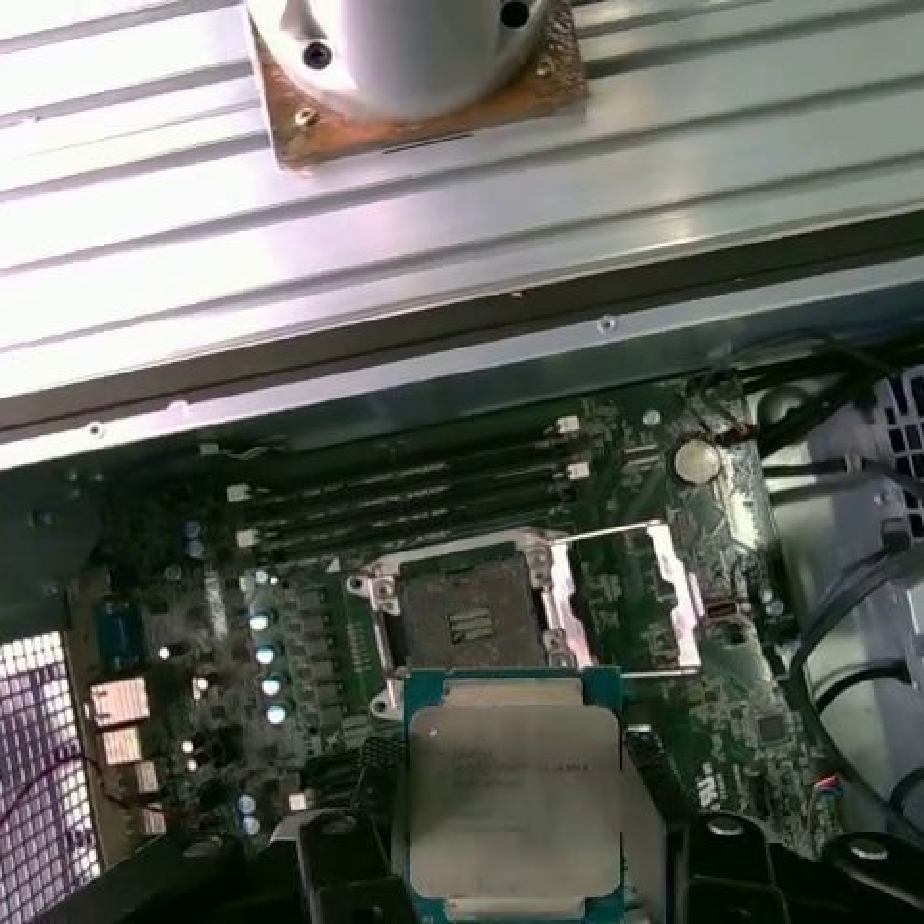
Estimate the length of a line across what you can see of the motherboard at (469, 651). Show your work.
True size ≈ 28.4 cm
Edges: (148, 694), (787, 609)
Apparent size = √((787 − 148)² + (694 − 609)²) = 645 px
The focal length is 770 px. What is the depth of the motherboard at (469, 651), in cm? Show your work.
Depth = focal length × true size ÷ apparent size = 770 × 28.4 ÷ 645 = 33.9 cm
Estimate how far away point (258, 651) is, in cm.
33.5
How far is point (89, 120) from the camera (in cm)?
38.6
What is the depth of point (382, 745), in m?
0.15
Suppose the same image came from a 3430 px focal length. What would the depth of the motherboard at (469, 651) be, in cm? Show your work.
Depth = focal length × true size ÷ apparent size = 3430 × 28.4 ÷ 645 = 151.0 cm
